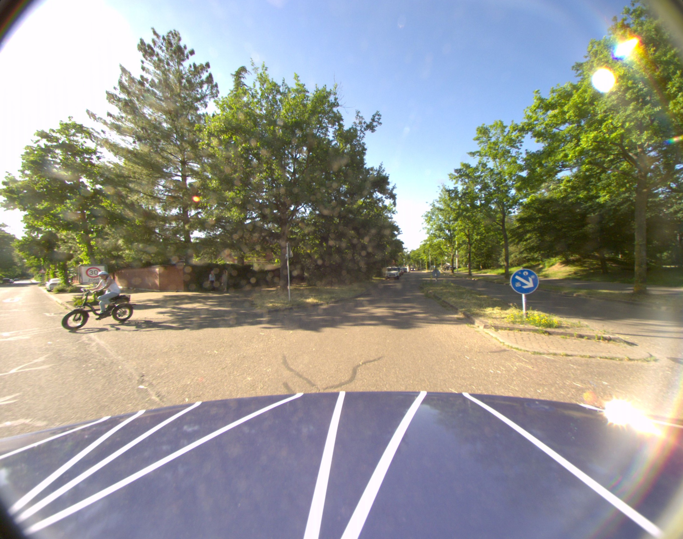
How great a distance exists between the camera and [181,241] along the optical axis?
51.2ft

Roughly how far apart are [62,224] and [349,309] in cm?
1605

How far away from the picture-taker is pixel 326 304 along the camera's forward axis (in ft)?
36.3

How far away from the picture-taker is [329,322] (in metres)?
7.55

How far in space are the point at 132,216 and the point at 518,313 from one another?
1843 cm

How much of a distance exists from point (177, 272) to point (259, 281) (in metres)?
8.13

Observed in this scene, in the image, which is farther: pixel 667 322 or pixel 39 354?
pixel 667 322

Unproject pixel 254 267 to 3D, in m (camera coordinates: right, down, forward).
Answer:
(-9.25, -0.48, 25.07)

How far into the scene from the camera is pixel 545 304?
9187mm

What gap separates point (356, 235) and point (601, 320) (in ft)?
46.8

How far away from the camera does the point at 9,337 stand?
22.6 feet

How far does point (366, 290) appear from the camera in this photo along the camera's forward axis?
1679 centimetres

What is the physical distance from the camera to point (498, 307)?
26.5ft

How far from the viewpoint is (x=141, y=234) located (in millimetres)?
14264

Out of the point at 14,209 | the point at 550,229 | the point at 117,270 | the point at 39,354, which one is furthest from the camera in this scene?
the point at 117,270

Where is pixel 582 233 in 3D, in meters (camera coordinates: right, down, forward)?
(17.73, -2.84, 17.74)

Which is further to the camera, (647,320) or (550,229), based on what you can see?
(550,229)

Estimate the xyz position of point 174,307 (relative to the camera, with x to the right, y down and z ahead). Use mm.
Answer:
(-8245, 1712, 11778)

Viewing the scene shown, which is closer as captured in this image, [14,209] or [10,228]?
[14,209]

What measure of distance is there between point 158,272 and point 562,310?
23.2 m

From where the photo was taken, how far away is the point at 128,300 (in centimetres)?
821

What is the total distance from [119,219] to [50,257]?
19623mm

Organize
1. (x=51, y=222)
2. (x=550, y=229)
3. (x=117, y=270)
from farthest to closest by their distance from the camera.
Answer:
(x=117, y=270)
(x=550, y=229)
(x=51, y=222)
